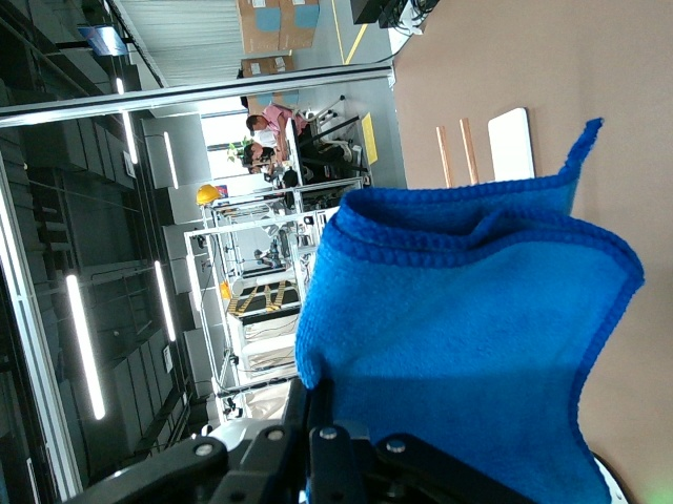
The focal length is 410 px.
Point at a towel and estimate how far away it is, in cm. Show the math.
Position in the image: (463, 347)
Endpoints: (314, 272), (620, 319)
Apparent size = √((620 - 314)² + (319 - 272)²) = 310 px
Actual size ≈ 11.5 cm
Depth = focal length · actual size / apparent size = 410 · 11.5 / 310 = 15.2 cm
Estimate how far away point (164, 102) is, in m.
1.194
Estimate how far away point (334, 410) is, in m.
0.150
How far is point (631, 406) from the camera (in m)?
0.611
